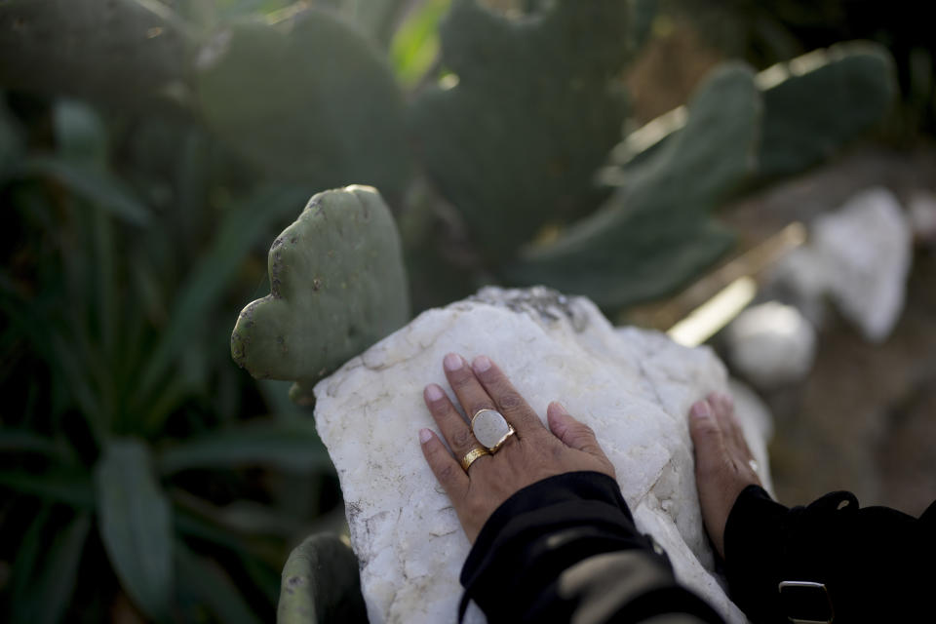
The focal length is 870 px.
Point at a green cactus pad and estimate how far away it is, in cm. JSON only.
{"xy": [659, 207], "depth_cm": 83.0}
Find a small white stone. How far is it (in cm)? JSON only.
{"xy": [771, 344], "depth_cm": 115.1}
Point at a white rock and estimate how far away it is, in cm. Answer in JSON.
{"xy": [867, 259], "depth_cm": 148.2}
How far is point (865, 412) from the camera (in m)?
1.34
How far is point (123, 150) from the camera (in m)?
1.18
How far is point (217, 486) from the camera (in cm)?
99.2
